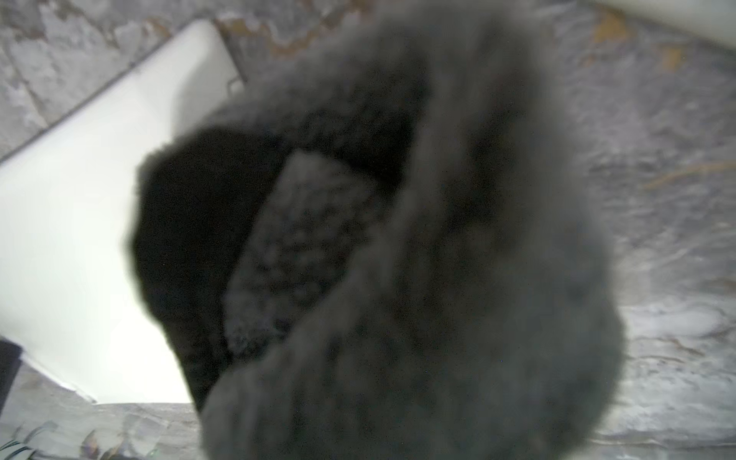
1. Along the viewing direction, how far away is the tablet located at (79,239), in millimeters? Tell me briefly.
Estimated at 101 millimetres.
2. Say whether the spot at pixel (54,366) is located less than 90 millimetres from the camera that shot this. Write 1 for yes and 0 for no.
0
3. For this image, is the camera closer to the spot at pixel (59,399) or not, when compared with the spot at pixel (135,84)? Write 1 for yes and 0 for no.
0
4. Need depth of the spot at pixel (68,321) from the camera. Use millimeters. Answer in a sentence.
The camera is 140 millimetres from the spot at pixel (68,321).
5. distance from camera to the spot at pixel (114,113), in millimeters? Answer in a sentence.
The depth is 74 millimetres.
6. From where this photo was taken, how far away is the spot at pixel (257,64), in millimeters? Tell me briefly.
Roughly 62 millimetres from the viewpoint.
